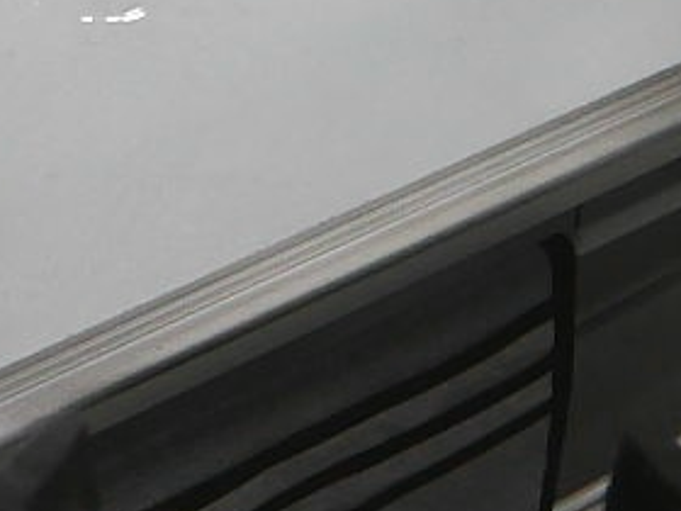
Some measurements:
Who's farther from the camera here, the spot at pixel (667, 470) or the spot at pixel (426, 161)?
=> The spot at pixel (426, 161)
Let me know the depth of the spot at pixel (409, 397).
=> 485 mm
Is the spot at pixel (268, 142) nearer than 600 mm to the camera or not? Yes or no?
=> Yes
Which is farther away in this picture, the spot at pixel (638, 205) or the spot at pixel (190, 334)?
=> The spot at pixel (638, 205)
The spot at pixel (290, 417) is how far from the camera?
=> 455 mm
